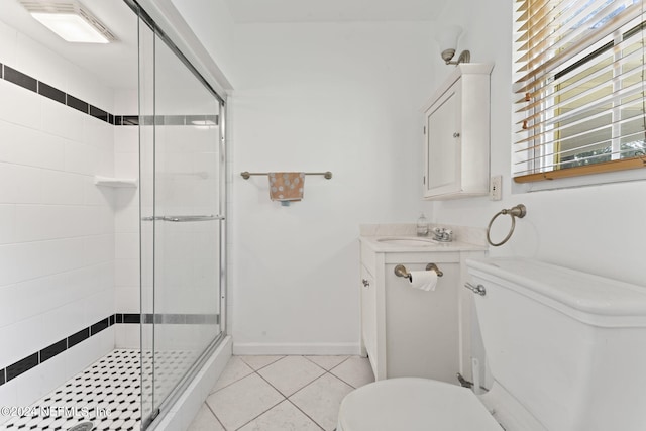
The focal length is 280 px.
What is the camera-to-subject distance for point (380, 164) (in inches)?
78.3

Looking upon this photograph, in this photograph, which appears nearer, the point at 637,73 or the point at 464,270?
the point at 637,73

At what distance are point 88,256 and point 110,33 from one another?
134 cm

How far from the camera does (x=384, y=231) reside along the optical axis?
198 cm

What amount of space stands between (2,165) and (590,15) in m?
2.48

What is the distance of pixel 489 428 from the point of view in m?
0.73

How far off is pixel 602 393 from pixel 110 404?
6.54 ft

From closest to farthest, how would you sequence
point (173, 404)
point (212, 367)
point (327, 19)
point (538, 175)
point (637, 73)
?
1. point (637, 73)
2. point (538, 175)
3. point (173, 404)
4. point (212, 367)
5. point (327, 19)

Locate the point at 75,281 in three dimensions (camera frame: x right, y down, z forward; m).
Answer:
(-1.54, 0.41, 1.72)

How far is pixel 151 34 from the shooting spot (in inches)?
45.6

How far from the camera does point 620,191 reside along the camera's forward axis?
29.0 inches

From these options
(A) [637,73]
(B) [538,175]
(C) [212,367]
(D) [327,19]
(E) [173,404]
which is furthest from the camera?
(D) [327,19]

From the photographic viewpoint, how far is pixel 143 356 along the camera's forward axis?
110 cm

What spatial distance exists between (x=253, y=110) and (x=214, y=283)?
1.22 metres

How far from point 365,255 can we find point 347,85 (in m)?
1.21

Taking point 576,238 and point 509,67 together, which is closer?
point 576,238

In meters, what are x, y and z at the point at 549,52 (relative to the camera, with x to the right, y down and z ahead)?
(0.84, -0.60, 1.03)

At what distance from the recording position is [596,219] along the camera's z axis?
797 mm

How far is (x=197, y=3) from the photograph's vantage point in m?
1.37

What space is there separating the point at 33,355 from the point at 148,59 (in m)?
1.65

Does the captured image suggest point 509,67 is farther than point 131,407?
No

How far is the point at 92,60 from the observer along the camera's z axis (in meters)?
1.68

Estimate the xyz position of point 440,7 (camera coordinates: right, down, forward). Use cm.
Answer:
(79, -140, 186)
